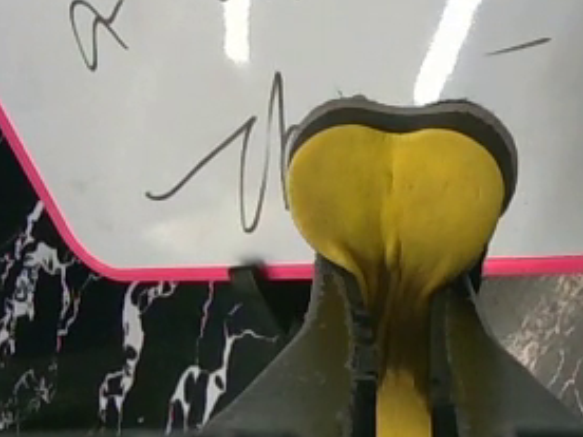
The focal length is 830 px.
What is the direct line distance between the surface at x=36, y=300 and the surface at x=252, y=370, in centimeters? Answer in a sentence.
As the crow flies, the surface at x=36, y=300 to the surface at x=252, y=370 is 16.4 cm.

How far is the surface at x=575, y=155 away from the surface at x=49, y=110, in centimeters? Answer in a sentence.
From the surface at x=575, y=155 to the surface at x=49, y=110 it is 20.5 cm.

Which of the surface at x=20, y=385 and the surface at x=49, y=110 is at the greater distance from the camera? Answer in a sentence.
Between the surface at x=20, y=385 and the surface at x=49, y=110, the one lying at greater depth is the surface at x=20, y=385.

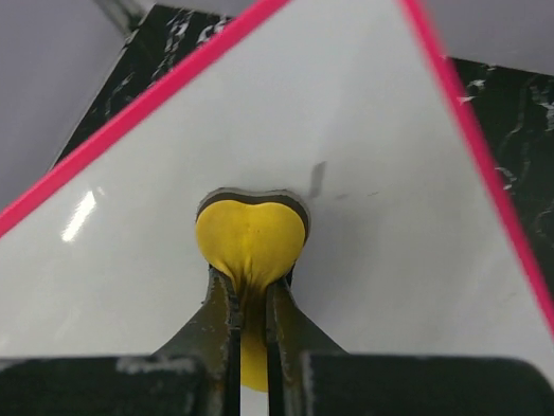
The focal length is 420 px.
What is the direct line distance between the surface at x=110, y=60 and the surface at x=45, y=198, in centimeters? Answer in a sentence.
As the crow flies, the surface at x=110, y=60 to the surface at x=45, y=198 is 48.8 cm.

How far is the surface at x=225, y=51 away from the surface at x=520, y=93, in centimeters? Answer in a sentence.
From the surface at x=225, y=51 to the surface at x=520, y=93 it is 30.5 cm.

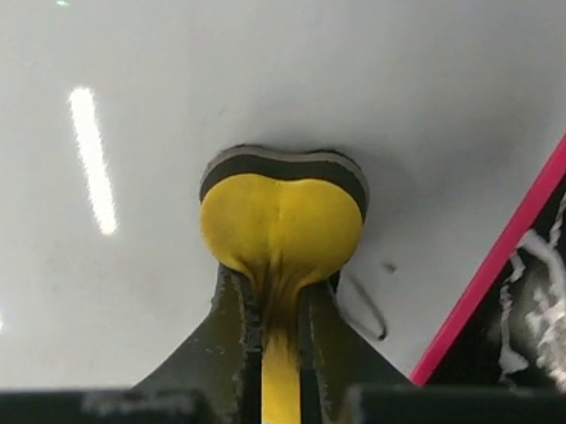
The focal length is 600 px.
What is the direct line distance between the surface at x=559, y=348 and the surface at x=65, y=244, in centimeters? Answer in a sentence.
As the crow flies, the surface at x=559, y=348 to the surface at x=65, y=244 is 14.1 cm.

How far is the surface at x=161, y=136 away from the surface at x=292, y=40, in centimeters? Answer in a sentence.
From the surface at x=161, y=136 to the surface at x=292, y=40 it is 3.6 cm.

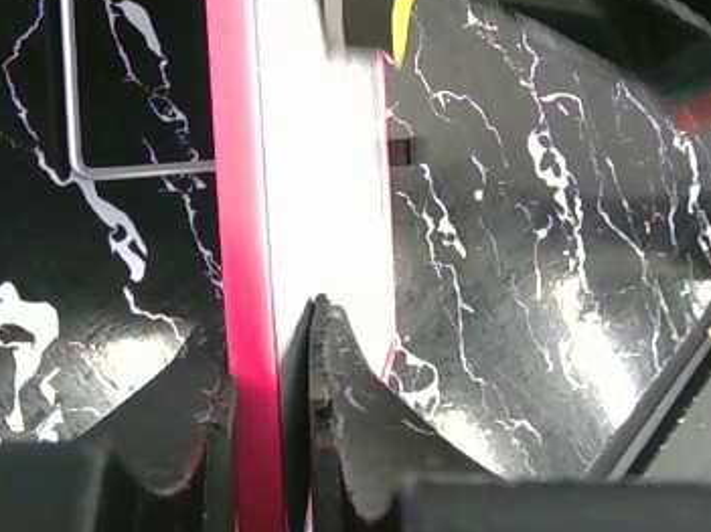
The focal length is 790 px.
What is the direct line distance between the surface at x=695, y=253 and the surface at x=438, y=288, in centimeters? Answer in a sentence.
As the crow flies, the surface at x=695, y=253 to the surface at x=438, y=288 is 25.5 cm.

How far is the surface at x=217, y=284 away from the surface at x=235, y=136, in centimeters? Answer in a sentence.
From the surface at x=217, y=284 to the surface at x=235, y=136 it is 24.5 cm.

